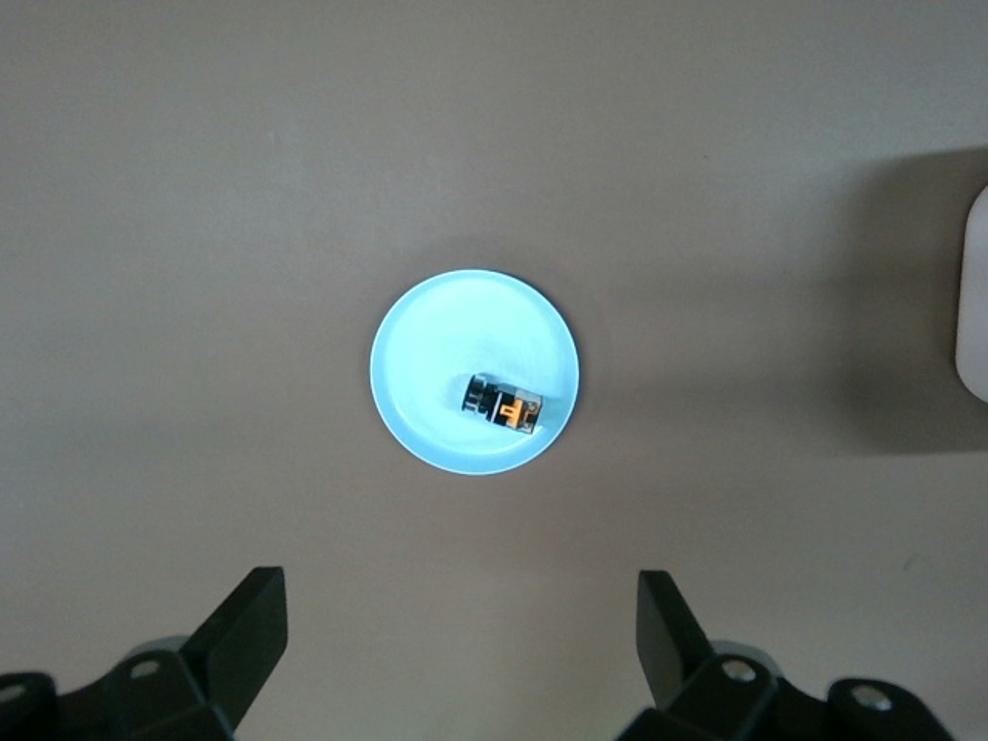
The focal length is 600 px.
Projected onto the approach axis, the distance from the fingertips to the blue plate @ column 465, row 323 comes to 37.8 cm.
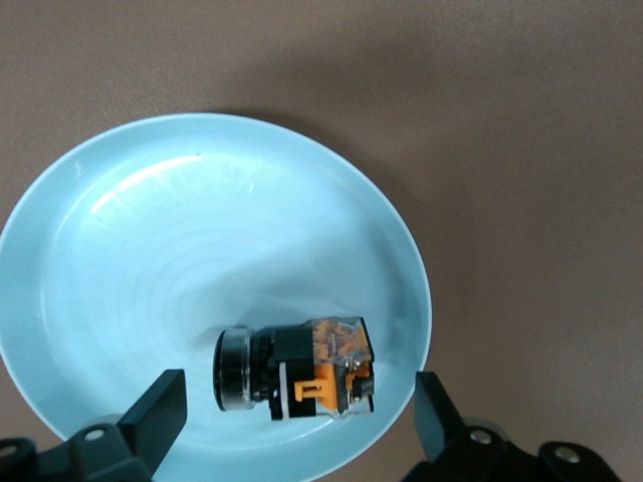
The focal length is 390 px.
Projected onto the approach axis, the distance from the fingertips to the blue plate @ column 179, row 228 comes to 0.7 cm.
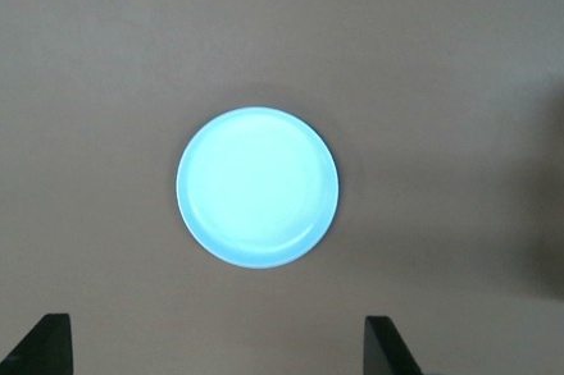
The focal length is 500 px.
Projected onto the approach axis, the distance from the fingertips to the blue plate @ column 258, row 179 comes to 41.9 cm.
